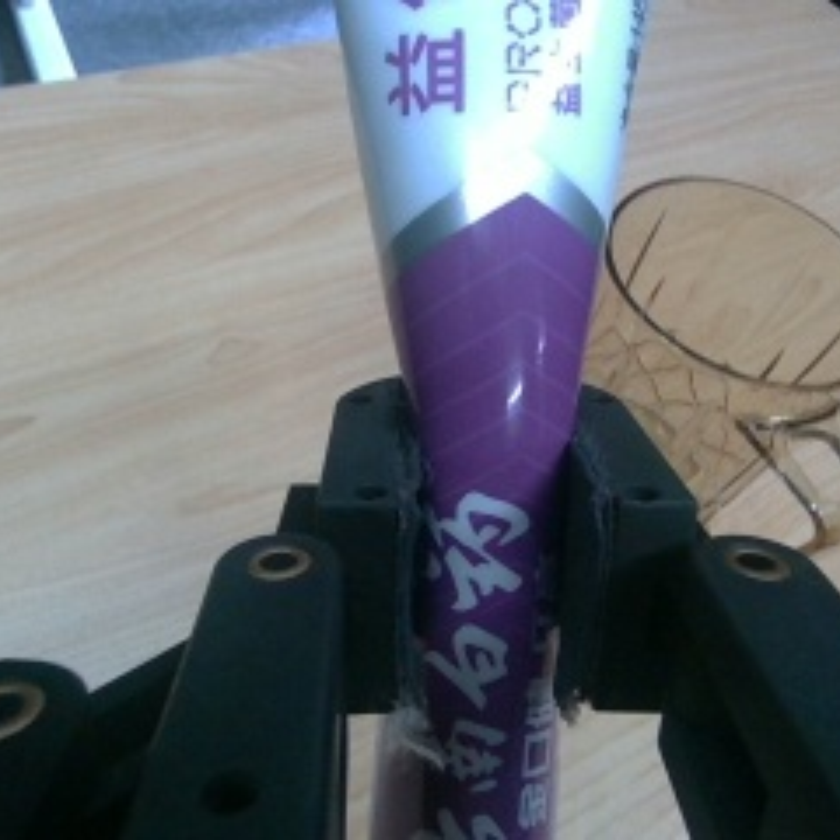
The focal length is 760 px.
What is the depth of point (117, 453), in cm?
26.0
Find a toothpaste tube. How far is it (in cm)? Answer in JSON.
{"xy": [491, 78], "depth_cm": 7.6}
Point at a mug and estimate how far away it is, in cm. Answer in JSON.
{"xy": [740, 330], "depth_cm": 25.0}
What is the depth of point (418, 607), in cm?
9.2
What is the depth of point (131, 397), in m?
0.274
